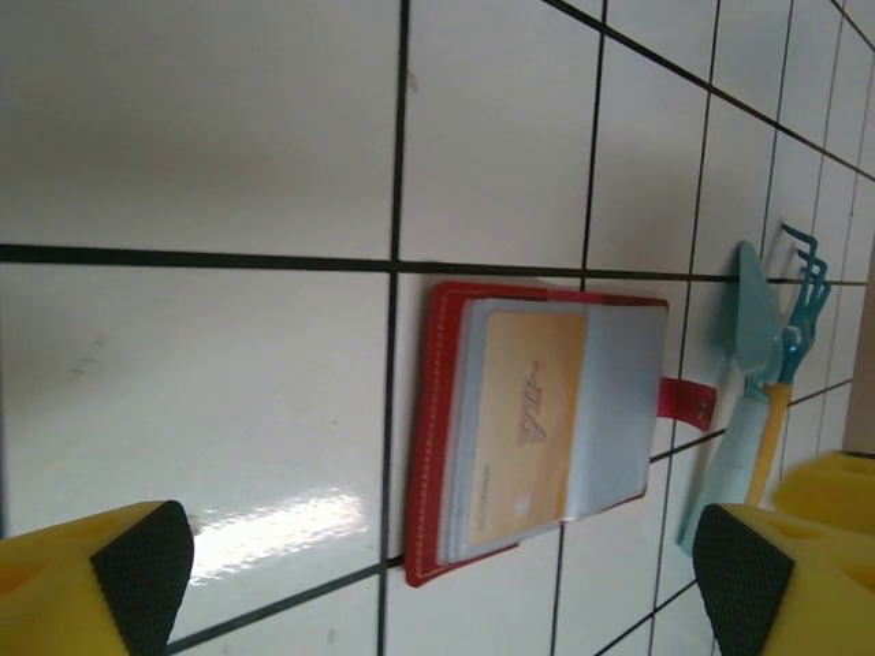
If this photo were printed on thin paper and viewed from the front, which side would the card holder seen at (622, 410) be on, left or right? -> right
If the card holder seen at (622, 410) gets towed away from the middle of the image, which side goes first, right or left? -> right
